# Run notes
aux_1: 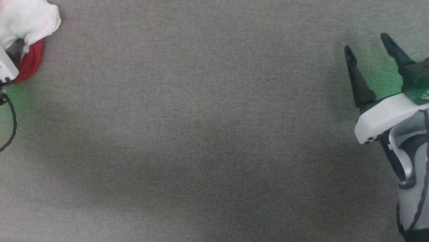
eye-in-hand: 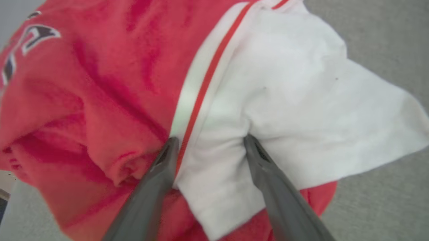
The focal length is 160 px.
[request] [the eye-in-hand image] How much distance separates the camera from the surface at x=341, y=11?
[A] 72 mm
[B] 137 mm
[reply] [B] 137 mm
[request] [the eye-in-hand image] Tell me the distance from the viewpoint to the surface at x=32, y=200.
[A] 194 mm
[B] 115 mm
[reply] [B] 115 mm
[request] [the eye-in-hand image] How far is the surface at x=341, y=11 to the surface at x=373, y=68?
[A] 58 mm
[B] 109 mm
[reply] [A] 58 mm
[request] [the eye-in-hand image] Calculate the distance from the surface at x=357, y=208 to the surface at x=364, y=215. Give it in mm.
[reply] 6 mm
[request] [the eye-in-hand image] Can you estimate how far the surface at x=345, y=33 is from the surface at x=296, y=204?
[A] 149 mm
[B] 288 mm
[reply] [A] 149 mm
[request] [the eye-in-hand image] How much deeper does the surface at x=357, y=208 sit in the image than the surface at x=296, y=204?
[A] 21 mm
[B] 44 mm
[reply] [B] 44 mm
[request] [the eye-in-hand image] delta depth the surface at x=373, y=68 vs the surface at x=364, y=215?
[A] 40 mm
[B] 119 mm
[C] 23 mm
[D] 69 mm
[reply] [C] 23 mm
